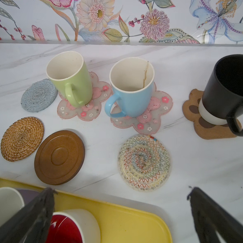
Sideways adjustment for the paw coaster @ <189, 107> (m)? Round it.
0.16 m to the right
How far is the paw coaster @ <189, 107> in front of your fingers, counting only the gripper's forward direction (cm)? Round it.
23 cm
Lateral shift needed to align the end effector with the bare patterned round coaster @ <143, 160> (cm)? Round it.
5 cm to the right
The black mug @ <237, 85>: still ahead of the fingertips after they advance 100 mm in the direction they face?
Yes
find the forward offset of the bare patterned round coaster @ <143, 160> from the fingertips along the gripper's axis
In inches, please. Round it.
6 in
